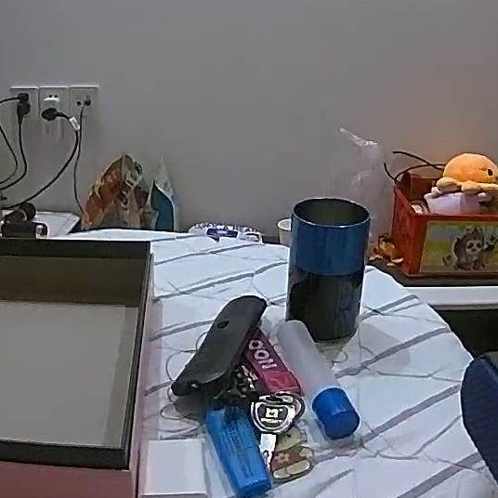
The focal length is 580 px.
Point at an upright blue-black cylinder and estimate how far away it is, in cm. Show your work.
Location: (328, 265)
Edge pixels: (288, 267), (363, 273)
Apparent size = sqrt((363 - 288)^2 + (273 - 267)^2) = 75 px
Actual size ≈ 6.2 cm
Distance = focal length * actual size / apparent size = 580 * 6.2 / 75 = 47.9 cm
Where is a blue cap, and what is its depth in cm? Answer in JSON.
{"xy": [335, 414], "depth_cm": 35.0}
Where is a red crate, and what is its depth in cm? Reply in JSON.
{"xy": [467, 237], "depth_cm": 125.0}
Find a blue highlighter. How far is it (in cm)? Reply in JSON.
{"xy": [237, 451], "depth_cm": 32.7}
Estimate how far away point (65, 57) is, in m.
1.403
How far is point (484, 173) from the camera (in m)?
1.263
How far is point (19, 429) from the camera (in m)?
0.345
